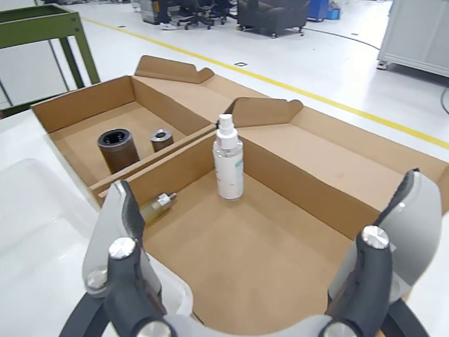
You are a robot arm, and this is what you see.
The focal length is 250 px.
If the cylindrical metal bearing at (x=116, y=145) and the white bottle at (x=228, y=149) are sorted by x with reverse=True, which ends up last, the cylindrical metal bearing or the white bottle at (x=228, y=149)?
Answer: the cylindrical metal bearing
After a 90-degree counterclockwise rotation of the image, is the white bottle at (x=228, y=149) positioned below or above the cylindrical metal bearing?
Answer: above
